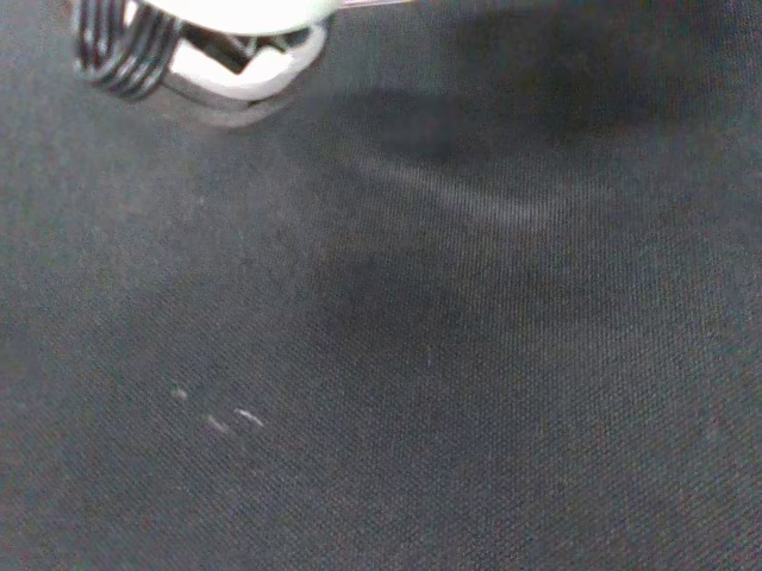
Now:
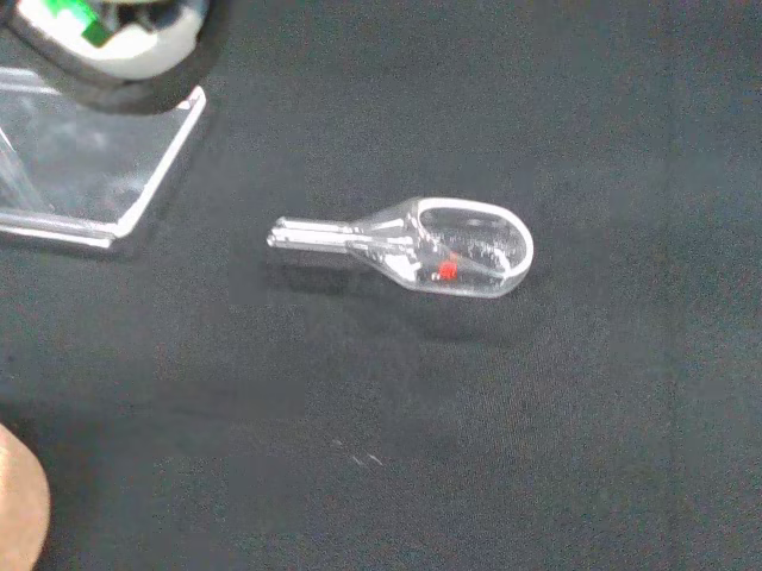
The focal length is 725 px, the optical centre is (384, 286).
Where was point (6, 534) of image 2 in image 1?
out of view
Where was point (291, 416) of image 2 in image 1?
[99, 364]
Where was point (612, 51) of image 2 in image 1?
out of view
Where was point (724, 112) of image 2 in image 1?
out of view
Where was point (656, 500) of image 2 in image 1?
out of view
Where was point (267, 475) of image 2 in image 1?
[57, 478]
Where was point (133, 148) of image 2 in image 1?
out of view
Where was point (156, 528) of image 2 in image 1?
out of view
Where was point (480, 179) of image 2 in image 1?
out of view
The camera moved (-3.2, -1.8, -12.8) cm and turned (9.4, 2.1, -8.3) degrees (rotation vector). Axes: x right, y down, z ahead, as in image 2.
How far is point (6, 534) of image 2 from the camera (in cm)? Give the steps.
Same point in image 1: out of view, so can't triangulate
Depth: about 23.0 cm
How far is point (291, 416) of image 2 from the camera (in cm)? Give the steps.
Same point in image 1: (99, 364)
Lens distortion: small
Without the rotation = (99, 364) rotated by (-9.4, -2.1, 8.3) degrees = (42, 443)
Shift in x = 42 - 291 = -249 px
Pixels from centre = 42 - 384 = -342 px
Depth = (focal length * move right - pixels from centre * move ahead) / shift = (725 * (-3.2) - (-342) * (-12.8)) / (-249) = (-2320 - 4377.6) / (-249) = -6697.6 / (-249) = 26.9 cm
